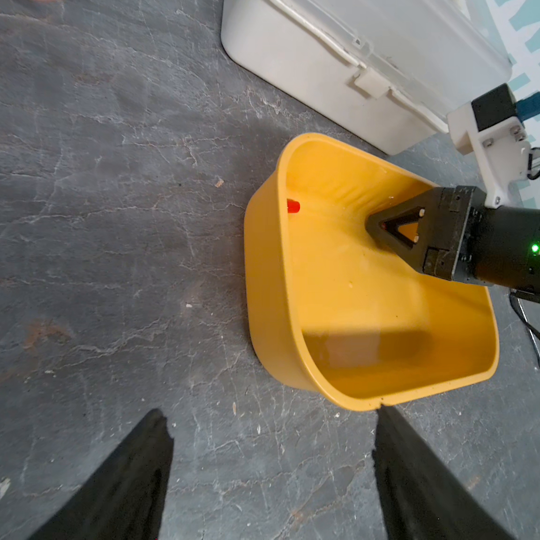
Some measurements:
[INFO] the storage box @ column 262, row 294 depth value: 19.1 cm
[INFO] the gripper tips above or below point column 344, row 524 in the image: Above
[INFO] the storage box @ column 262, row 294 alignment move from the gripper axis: Left 0.2 cm, down 2.1 cm
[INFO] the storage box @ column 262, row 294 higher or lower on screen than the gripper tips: Higher
